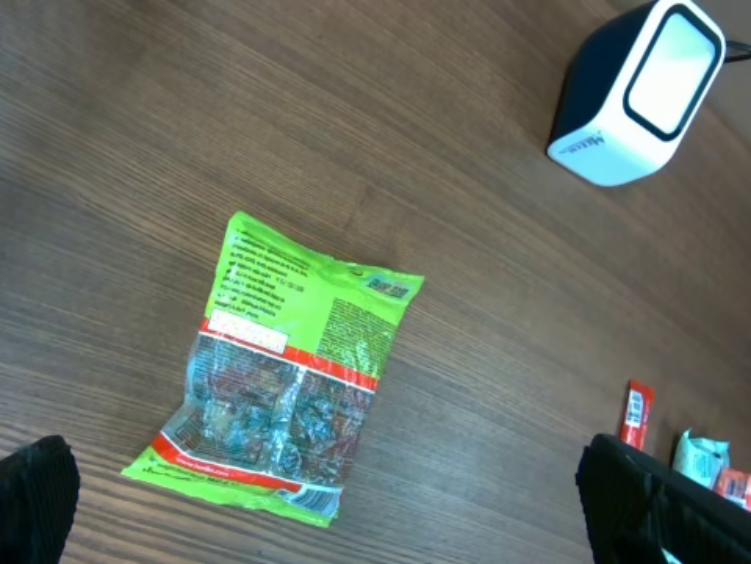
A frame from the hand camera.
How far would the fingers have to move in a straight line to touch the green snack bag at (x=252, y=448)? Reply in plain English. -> The green snack bag at (x=252, y=448) lies roughly 8.2 inches from the fingertips.
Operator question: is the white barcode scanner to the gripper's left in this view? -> no
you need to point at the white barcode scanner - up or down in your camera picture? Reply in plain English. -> In image space, the end effector points at the white barcode scanner after moving up.
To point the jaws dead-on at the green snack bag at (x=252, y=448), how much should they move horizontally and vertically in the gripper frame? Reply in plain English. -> The alignment correction needed for the green snack bag at (x=252, y=448) in gripper coordinates is 1.7 inches to the left and 5.5 inches down.
